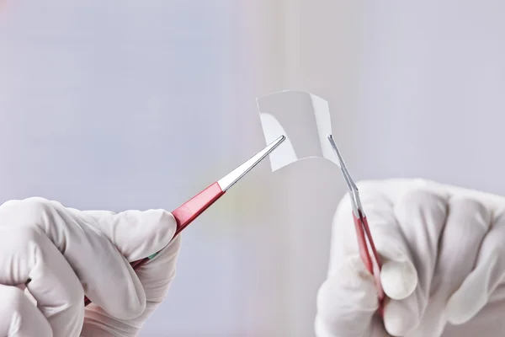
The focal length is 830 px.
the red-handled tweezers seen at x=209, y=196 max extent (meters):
0.125
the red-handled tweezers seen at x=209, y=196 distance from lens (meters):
0.398
